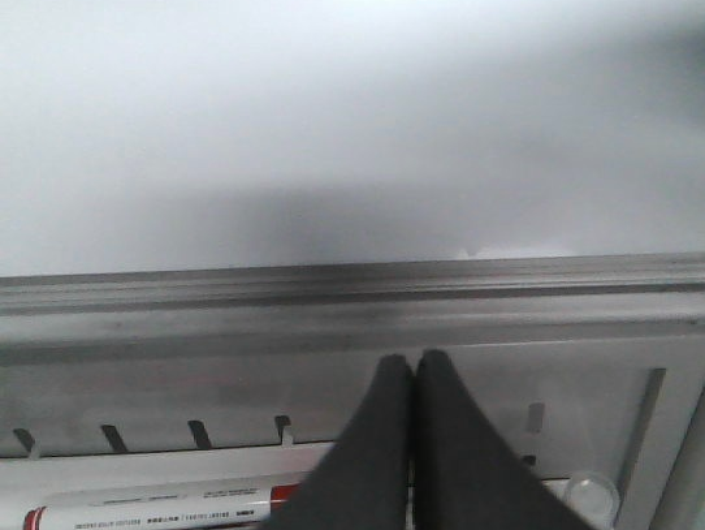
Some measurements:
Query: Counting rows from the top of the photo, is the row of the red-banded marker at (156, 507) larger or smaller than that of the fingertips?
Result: larger
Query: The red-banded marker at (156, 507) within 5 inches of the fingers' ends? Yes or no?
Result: no
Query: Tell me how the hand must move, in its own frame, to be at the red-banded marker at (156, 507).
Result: left: 4.8 inches, then down: 6.2 inches, then forward: 5.5 inches
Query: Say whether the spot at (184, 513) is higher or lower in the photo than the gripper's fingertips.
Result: lower
